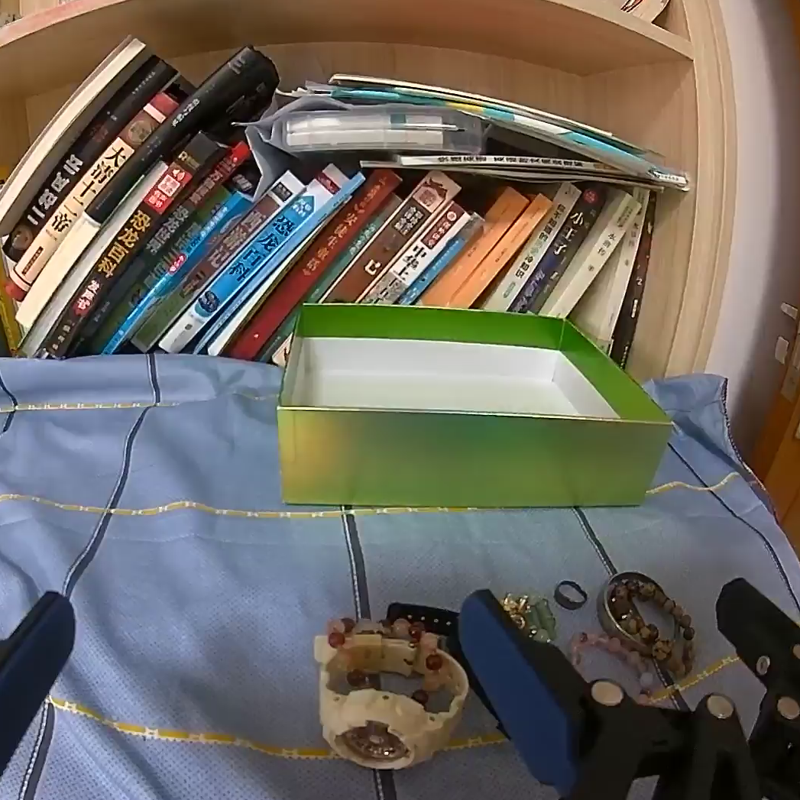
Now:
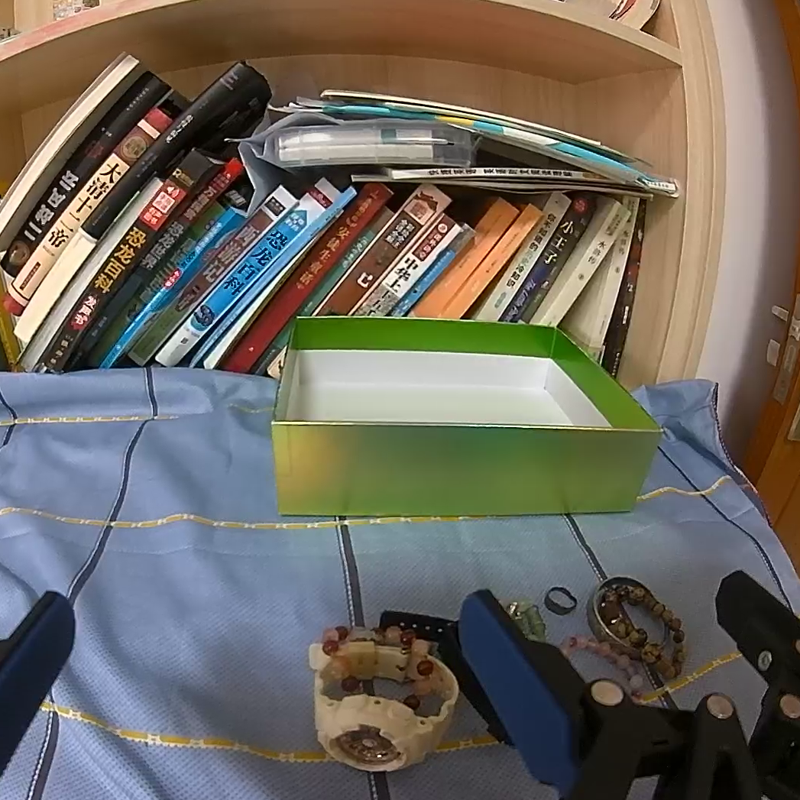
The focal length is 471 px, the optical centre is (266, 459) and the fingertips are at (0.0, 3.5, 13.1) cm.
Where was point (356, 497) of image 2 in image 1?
[362, 486]
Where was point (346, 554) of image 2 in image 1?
[352, 544]
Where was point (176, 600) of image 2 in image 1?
[176, 589]
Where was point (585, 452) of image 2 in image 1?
[595, 444]
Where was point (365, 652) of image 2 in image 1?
[372, 645]
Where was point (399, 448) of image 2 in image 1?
[406, 436]
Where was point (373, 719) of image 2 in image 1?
[381, 715]
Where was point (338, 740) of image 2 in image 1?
[344, 736]
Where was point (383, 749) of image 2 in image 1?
[390, 746]
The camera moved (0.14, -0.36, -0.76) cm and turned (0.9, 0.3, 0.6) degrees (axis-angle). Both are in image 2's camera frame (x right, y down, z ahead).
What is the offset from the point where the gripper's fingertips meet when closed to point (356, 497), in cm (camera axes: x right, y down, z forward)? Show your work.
In image 1: (362, 486)
Lens distortion: small
With the camera's turn undone = (362, 486) rotated by (-0.9, -0.3, -0.6) degrees = (360, 492)
Disparity in y = 492 - 497 = -5 px, too small to triangulate
Estimated depth ≈ 29.7 cm
Right of the camera = (x - centre x) * depth / focal length = (356 - 266) * 29.7 / 471 = 5.7 cm
Down from the camera = (y - centre y) * depth / focal length = (497 - 459) * 29.7 / 471 = 2.4 cm
From the fingertips = (right, down, depth) - fingertips = (5.7, 2.4, 29.7) - (0.0, 3.5, 13.1) = (5.7, -1.1, 16.6) cm
Would closing now pinch that exact spot? no
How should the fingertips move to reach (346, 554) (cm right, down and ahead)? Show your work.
In image 1: (352, 544)
Lens distortion: small
With the camera's turn undone = (352, 544) rotated by (-0.9, -0.3, -0.6) degrees = (351, 551)
Disparity in x = 351 - 346 = 5 px, too small to triangulate
Estimated depth ≈ 28.0 cm
Right of the camera ≈ 4.9 cm
Down from the camera ≈ 5.8 cm
From the fingertips = (right, down, depth) - fingertips = (4.9, 5.8, 28.0) - (0.0, 3.5, 13.1) = (4.9, 2.3, 14.9) cm
Would closing now pinch that exact spot? no
